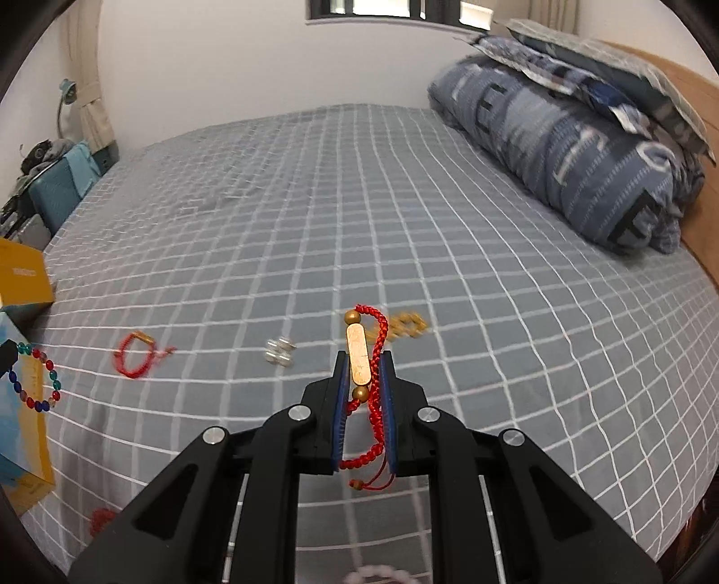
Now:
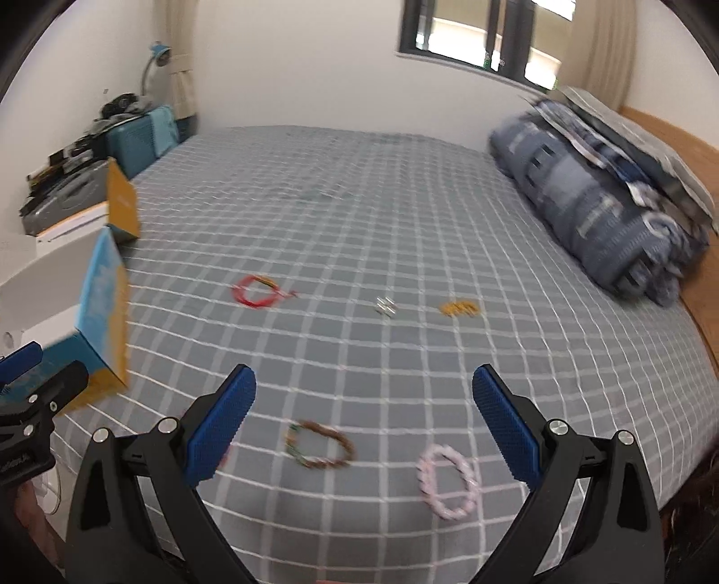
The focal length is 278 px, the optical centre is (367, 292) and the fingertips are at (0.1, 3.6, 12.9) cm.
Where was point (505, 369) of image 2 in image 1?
[475, 420]
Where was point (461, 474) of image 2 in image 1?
out of view
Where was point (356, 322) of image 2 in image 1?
[237, 384]
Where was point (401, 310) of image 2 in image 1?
[303, 350]
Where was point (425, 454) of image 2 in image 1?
[349, 579]
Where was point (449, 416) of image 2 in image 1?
[383, 520]
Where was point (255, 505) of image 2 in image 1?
out of view
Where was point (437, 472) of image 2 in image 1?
out of view
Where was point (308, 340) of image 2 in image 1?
[182, 421]
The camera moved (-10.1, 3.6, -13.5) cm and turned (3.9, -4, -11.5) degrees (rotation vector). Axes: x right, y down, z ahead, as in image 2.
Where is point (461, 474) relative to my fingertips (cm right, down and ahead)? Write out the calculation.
Match in image 1: out of view, so can't triangulate
Depth by eye ≈ 22.0 cm
Right of the camera ≈ 9.3 cm
Down from the camera ≈ 18.0 cm
From the fingertips = (right, down, depth) - fingertips = (9.3, 18.0, 22.0) - (0.1, 3.6, 12.9) = (9.2, 14.4, 9.1) cm
Between the fingers? no
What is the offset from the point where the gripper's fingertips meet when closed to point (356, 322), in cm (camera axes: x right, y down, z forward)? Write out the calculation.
Match in image 1: (237, 384)
Lens distortion: too large to triangulate
Depth by eye ≈ 35.6 cm
Right of the camera = (x - centre x) × depth / focal length = (356 - 367) × 35.6 / 278 = -1.4 cm
Down from the camera = (y - centre y) × depth / focal length = (322 - 292) × 35.6 / 278 = 3.8 cm
From the fingertips = (right, down, depth) - fingertips = (-1.4, 3.8, 35.6) - (0.1, 3.6, 12.9) = (-1.5, 0.2, 22.7) cm
Between the fingers? no
